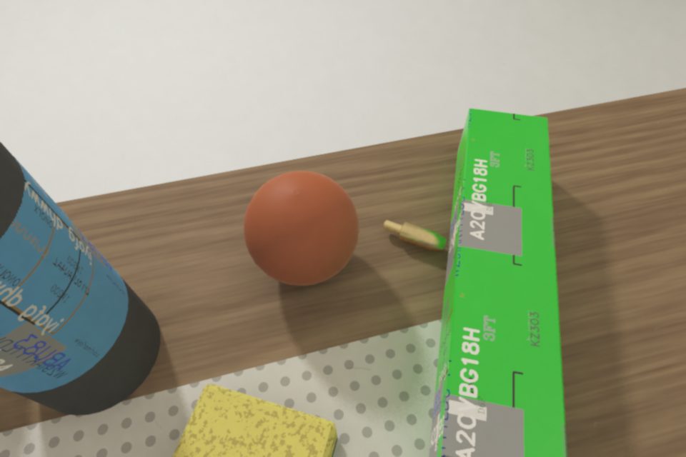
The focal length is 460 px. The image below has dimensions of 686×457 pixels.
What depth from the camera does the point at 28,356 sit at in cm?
15.4

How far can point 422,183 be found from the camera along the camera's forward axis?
0.927ft

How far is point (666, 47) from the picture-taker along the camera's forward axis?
167.1cm

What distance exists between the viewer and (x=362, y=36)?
5.708 feet

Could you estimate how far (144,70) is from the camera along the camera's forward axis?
164.8 centimetres

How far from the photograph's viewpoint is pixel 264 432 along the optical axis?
180 mm

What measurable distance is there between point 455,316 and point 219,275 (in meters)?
0.13

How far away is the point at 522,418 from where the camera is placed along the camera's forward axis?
0.17m

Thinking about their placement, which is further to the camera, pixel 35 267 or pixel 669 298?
pixel 669 298

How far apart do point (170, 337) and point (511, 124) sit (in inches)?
8.52

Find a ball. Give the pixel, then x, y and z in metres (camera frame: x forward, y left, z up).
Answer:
[301,228], at (0.202, 0.018, 0.000)

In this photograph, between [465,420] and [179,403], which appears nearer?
[465,420]

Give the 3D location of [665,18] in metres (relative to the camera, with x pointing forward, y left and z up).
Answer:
(1.772, -1.253, 0.814)

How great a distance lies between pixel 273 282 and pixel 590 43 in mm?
1873

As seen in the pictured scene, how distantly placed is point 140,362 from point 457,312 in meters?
0.14

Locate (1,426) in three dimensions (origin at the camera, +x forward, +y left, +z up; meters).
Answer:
(0.207, 0.155, -0.090)

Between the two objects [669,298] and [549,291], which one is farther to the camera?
[669,298]

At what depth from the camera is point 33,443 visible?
0.663 feet
